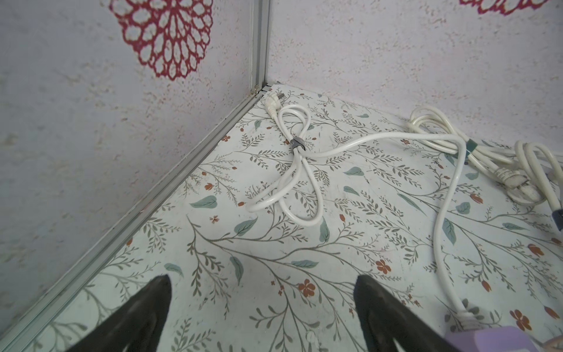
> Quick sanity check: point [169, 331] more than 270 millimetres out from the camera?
No.
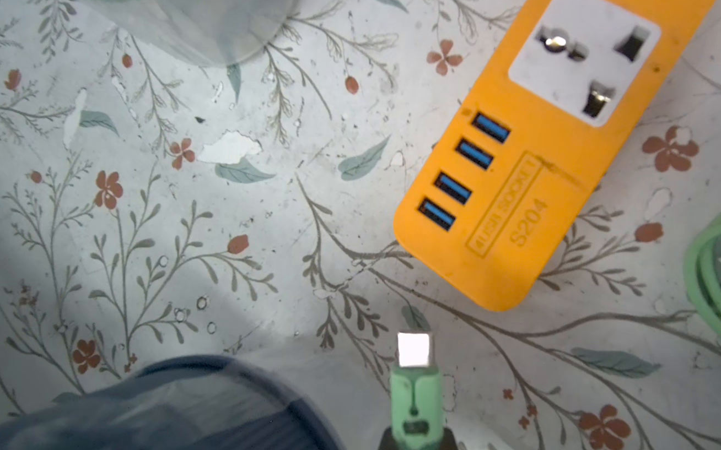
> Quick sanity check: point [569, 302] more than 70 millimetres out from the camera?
Yes.
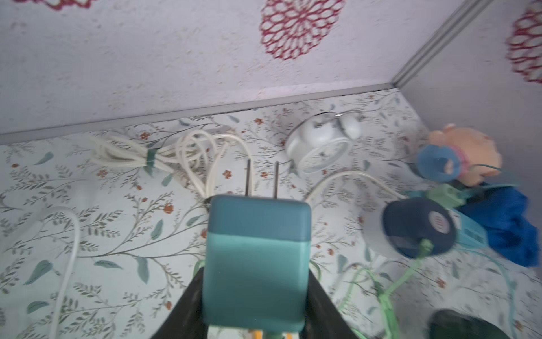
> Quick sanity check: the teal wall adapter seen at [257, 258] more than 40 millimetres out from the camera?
Yes.
